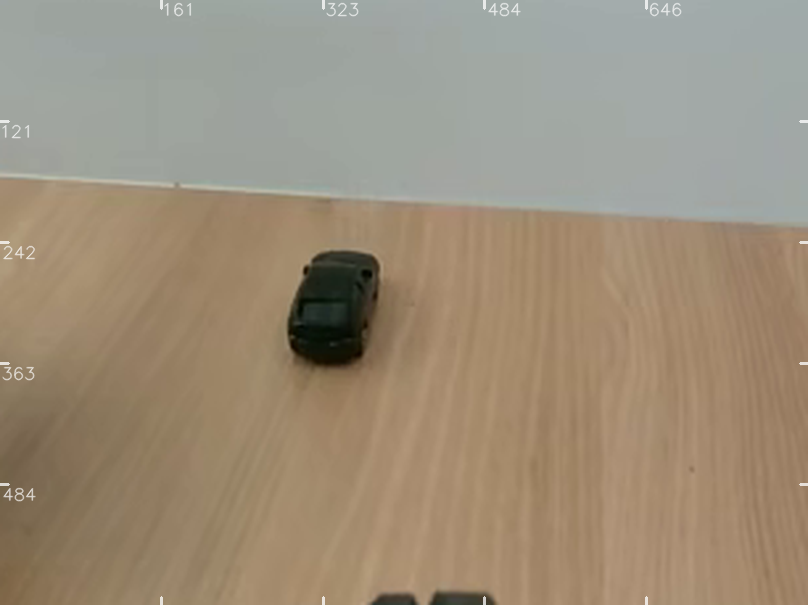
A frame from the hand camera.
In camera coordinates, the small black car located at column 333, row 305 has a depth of 37.6 centimetres.
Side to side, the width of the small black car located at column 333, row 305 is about 3.0 centimetres.
